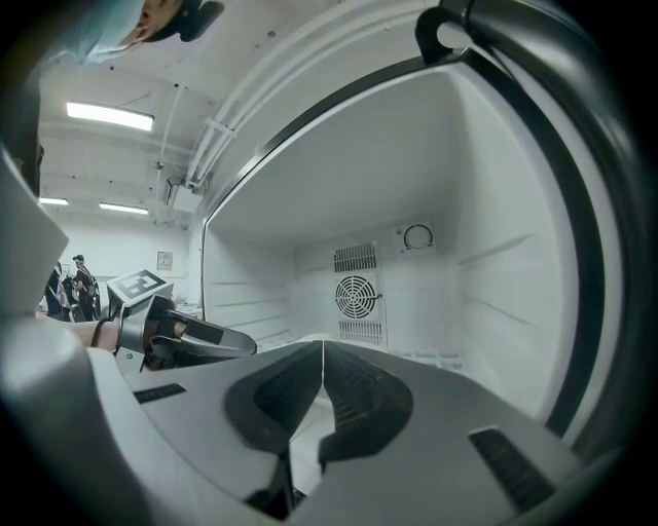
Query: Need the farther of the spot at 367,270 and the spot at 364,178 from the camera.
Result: Probably the spot at 367,270.
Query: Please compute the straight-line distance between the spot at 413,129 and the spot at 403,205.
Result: Just about 12.7cm.
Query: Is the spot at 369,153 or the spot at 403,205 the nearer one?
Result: The spot at 369,153, it seems.
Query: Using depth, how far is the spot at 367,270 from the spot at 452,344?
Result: Roughly 18.5cm in a straight line.
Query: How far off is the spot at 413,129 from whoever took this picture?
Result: About 8.7cm.
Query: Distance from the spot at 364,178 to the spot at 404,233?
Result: About 13.3cm apart.
